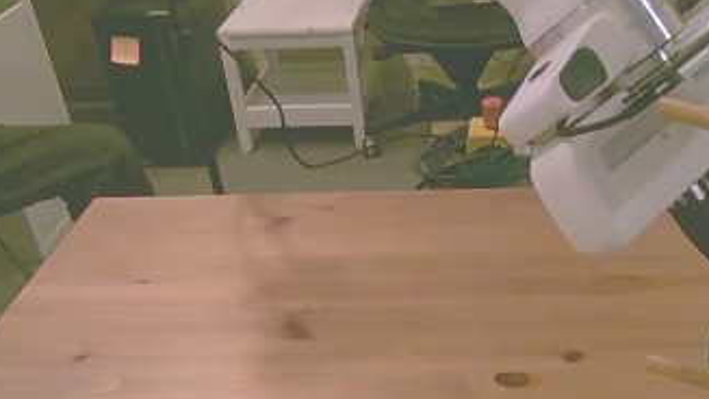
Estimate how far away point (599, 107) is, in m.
0.487
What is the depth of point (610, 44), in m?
0.486
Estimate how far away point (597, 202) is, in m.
0.483
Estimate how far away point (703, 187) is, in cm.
52.9
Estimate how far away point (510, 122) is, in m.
0.507
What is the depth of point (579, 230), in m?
0.495
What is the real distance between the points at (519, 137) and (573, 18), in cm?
7.6
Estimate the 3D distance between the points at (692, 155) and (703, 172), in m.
0.038
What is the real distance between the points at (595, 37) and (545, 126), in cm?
5.8
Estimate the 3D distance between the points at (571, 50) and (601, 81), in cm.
2.5
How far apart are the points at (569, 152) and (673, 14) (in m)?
0.113
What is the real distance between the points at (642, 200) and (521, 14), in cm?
13.5
